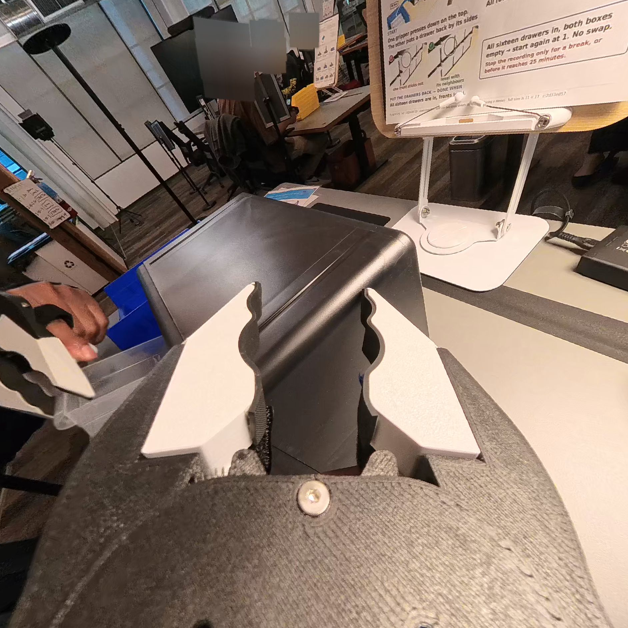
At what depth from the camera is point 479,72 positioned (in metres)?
0.309

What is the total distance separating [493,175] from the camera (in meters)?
1.800

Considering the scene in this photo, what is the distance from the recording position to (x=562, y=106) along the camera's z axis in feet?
0.885

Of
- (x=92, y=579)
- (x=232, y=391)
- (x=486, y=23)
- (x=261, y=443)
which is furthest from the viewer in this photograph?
(x=486, y=23)

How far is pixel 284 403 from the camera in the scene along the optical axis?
0.499ft

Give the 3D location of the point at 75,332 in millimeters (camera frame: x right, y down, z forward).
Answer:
(-255, 20, 285)

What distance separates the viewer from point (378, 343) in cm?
9.9

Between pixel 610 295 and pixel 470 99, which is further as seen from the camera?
pixel 470 99

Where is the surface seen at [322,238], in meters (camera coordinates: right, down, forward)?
(0.006, -0.054, 0.196)

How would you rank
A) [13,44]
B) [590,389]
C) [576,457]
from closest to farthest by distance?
[576,457], [590,389], [13,44]

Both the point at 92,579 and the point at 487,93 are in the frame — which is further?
the point at 487,93

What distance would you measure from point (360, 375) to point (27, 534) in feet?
8.155

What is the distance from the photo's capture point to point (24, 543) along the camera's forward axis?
1.392 ft

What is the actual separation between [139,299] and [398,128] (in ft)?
2.175

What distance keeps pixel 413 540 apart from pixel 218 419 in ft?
0.159

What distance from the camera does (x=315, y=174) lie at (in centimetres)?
307.6

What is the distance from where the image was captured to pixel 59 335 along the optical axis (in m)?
0.248

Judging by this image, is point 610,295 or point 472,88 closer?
point 610,295

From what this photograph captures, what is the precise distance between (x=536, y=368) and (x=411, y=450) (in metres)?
0.304

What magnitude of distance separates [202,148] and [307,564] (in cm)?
397.2

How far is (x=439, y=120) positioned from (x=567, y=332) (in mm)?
310

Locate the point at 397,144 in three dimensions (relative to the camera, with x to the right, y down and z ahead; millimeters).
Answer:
(884, -1825, 2893)

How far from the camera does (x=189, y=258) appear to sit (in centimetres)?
26.3
